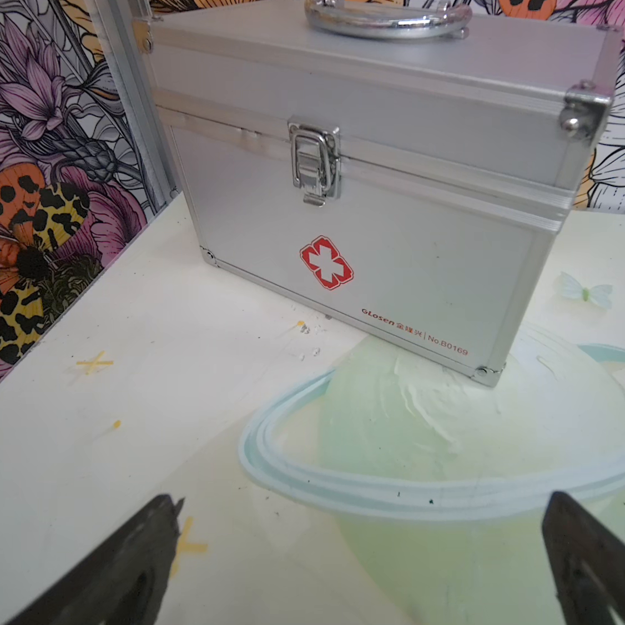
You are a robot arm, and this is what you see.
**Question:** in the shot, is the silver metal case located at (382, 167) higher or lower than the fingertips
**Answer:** Higher

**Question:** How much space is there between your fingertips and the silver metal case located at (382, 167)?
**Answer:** Approx. 0.143 metres

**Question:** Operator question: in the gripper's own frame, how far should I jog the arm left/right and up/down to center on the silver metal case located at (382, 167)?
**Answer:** Right 0.008 metres, up 0.062 metres

